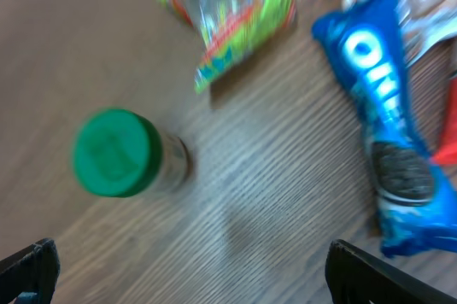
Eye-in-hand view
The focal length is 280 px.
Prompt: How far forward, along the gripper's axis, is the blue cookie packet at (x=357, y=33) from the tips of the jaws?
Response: Approx. 0.146 metres.

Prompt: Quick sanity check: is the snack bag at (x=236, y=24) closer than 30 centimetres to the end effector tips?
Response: Yes.

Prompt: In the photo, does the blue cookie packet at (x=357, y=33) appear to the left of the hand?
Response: No.

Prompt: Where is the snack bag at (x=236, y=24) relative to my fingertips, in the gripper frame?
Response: Right 0.035 metres, up 0.073 metres, forward 0.167 metres.

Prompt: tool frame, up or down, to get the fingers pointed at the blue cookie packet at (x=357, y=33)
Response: Up.

